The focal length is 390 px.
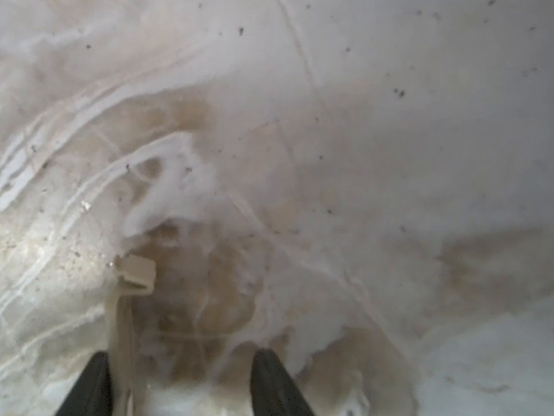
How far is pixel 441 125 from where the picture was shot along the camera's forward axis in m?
0.106

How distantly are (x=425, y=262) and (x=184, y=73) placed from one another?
7.8cm

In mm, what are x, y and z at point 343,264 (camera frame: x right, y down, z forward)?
(16, 13, 112)

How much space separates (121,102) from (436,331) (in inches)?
3.99

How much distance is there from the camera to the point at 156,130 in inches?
3.65

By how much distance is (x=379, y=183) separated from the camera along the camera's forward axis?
0.354 ft

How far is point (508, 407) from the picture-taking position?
0.439 feet

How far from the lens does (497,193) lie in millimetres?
114

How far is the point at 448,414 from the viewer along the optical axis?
131mm

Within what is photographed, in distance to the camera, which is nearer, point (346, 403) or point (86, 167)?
point (86, 167)

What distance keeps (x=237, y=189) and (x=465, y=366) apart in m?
0.078

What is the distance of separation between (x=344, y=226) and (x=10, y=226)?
0.291 ft

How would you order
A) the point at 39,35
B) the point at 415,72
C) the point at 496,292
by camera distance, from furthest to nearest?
1. the point at 496,292
2. the point at 415,72
3. the point at 39,35

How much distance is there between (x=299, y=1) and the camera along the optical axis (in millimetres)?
91

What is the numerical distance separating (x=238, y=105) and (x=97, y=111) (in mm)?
36

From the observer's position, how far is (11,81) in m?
0.082

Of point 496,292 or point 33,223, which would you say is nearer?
point 33,223

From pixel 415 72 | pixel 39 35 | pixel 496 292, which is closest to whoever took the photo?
pixel 39 35

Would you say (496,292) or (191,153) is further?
(496,292)

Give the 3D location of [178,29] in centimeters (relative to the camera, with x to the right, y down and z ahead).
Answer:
(-2.3, -4.0, 8.7)

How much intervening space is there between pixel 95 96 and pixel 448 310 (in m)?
0.107

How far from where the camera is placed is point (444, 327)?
0.404 feet

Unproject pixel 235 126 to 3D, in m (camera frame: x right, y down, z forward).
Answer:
(-0.011, -0.019, 0.096)
